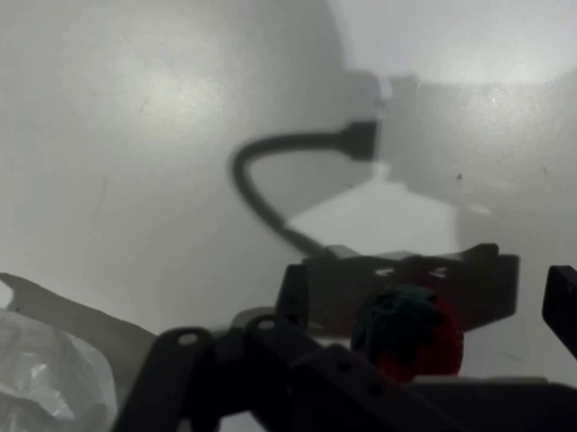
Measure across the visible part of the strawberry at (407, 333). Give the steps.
Real size ≈ 4.1 cm
Opposite edges: (352, 333), (462, 333)
Size in the image = 462 − 352 = 110 px
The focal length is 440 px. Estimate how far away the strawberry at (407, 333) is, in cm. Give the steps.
Depth = focal length × real size / size in the image = 440 × 4.1 / 110 = 16.4 cm
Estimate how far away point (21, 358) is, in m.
0.165
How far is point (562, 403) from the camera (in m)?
0.089
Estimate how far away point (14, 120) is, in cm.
17.5
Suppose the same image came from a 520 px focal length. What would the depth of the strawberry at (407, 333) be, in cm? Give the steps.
Depth = focal length × real size / size in the image = 520 × 4.1 / 110 = 19.4 cm
